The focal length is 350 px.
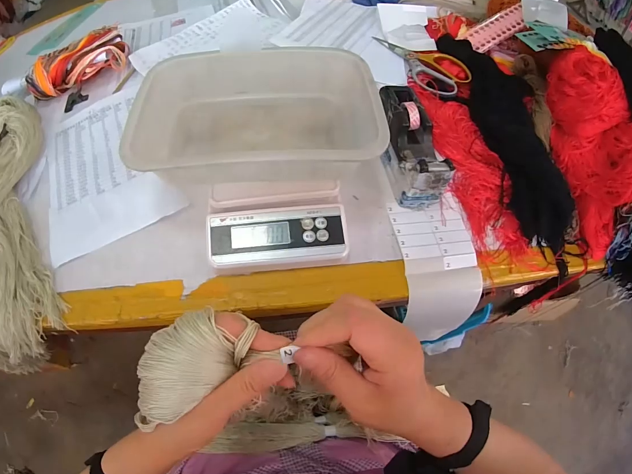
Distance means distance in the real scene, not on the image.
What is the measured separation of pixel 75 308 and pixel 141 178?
0.195 meters

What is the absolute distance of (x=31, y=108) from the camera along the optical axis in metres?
0.458

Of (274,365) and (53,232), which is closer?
(274,365)

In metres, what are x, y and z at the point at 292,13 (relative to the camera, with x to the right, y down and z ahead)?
(-0.032, -0.472, 0.636)

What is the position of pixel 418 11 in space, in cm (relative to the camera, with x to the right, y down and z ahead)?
(22.3, -46.3, 59.7)

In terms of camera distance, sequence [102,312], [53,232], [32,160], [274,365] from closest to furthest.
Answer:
[274,365] < [102,312] < [53,232] < [32,160]

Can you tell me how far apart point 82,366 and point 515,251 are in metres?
1.120

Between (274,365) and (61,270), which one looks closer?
(274,365)

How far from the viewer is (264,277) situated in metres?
0.377

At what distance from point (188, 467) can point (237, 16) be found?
2.698ft

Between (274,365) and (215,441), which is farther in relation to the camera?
(215,441)

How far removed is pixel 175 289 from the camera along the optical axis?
1.194ft

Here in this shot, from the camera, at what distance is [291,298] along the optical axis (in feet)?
1.209

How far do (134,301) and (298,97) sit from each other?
0.332 metres

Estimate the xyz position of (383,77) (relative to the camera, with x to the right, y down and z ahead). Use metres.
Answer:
(0.128, -0.288, 0.587)

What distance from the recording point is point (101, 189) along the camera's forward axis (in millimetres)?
419

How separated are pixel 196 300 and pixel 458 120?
0.456m

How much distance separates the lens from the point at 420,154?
422 millimetres

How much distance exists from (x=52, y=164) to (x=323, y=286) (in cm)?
45.5

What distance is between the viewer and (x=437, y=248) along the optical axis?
15.78 inches

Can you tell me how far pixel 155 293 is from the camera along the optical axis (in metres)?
0.359

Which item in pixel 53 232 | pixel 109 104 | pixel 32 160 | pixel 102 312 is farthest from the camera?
pixel 109 104

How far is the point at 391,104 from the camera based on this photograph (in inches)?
16.41
